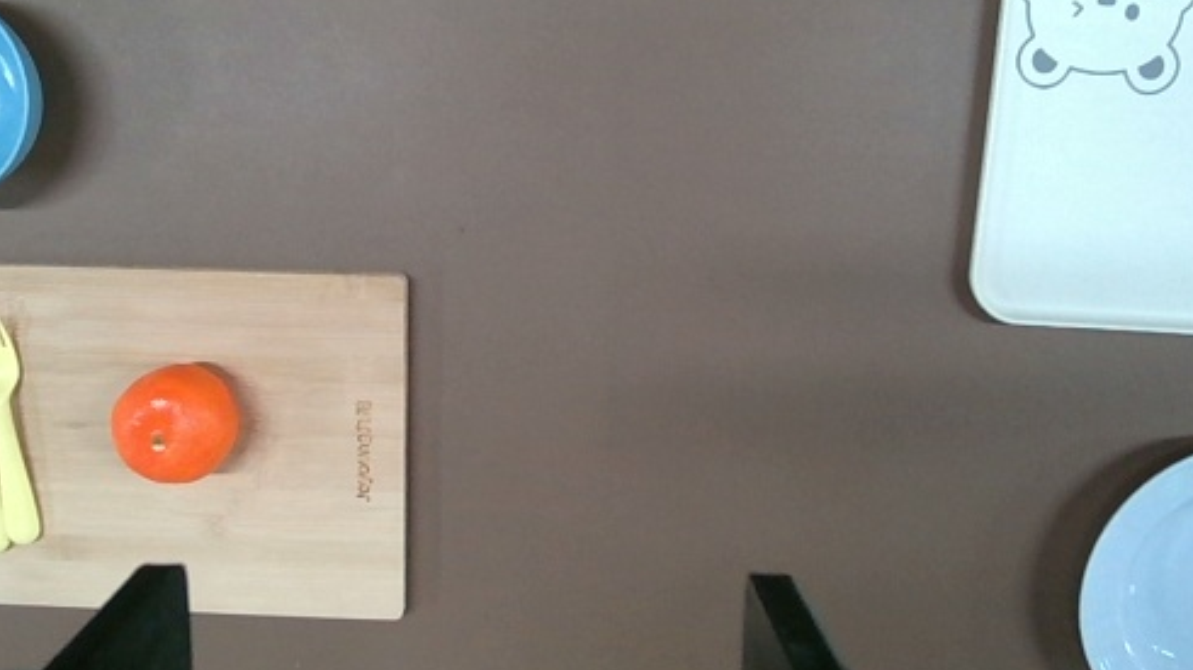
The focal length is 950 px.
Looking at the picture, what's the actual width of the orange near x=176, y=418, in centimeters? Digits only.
7.4
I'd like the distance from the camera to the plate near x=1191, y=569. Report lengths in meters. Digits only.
0.639
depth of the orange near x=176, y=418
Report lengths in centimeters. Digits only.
57.4
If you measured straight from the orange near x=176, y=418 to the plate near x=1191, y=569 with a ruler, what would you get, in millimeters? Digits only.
683
